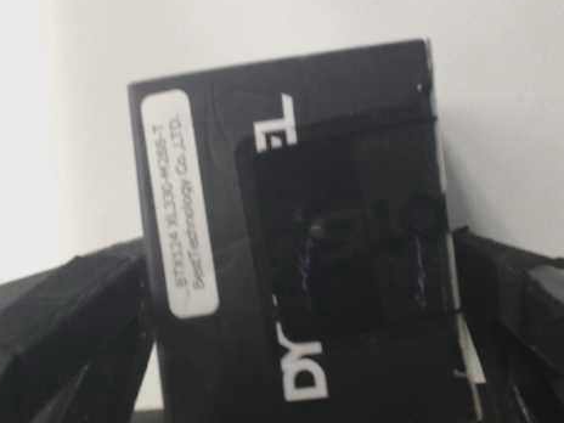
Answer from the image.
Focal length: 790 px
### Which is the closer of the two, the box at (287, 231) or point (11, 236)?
box at (287, 231)

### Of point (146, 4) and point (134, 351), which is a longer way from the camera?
point (146, 4)

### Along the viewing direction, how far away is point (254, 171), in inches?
5.0

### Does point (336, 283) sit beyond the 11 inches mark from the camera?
no

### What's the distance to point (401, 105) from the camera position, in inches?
4.9

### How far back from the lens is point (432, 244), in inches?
4.9

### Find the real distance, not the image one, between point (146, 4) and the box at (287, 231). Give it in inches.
3.4

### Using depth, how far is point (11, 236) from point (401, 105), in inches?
4.3

